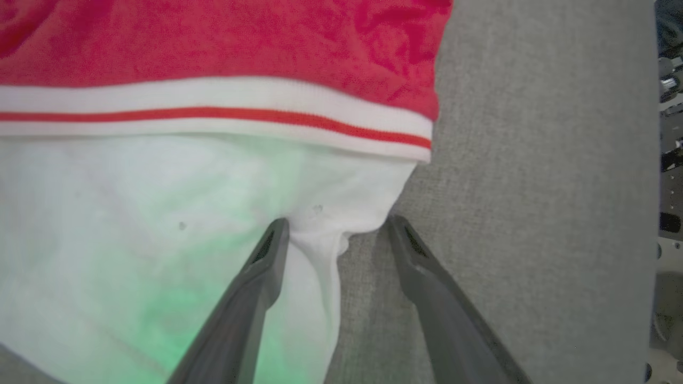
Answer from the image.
| shallower of pixel column 630, row 60 and pixel column 489, row 346 | pixel column 489, row 346 |
| camera-to-pixel column 635, row 100 distance | 10 centimeters |
| pixel column 634, row 159 depth estimate | 10 centimeters |
| d(pixel column 489, row 346, pixel column 630, row 60) | 13 centimeters |
